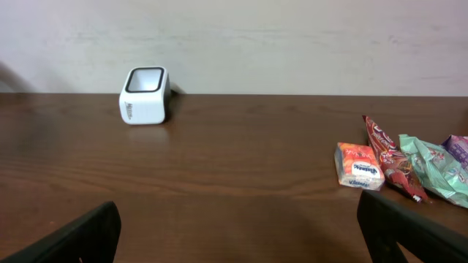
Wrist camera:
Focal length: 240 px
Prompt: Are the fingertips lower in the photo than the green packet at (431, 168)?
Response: Yes

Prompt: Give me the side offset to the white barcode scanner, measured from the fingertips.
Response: 0.174 meters to the left

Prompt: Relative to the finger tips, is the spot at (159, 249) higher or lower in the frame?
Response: Lower

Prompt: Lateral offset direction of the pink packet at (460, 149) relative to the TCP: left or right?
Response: Right

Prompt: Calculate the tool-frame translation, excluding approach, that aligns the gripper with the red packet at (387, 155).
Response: 0.241 meters to the right, then 0.116 meters down

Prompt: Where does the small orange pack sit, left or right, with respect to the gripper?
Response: Right

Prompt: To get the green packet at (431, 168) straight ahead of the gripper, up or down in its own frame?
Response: Down

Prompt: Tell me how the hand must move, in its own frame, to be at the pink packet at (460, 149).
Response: 0.312 meters to the right, then 0.086 meters down, then 0.213 meters forward

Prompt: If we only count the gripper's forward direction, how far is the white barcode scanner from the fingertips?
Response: 0.377 meters

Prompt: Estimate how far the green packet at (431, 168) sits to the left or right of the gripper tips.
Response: 0.249 meters to the right

